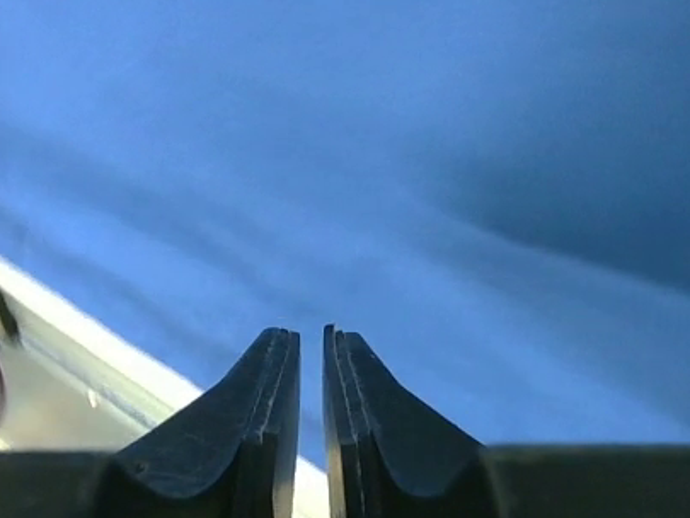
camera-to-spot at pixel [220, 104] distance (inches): 7
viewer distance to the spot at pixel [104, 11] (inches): 8
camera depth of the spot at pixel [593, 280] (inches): 6
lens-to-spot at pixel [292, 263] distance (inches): 9
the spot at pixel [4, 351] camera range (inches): 23
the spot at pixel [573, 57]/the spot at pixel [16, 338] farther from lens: spot at pixel [16, 338]
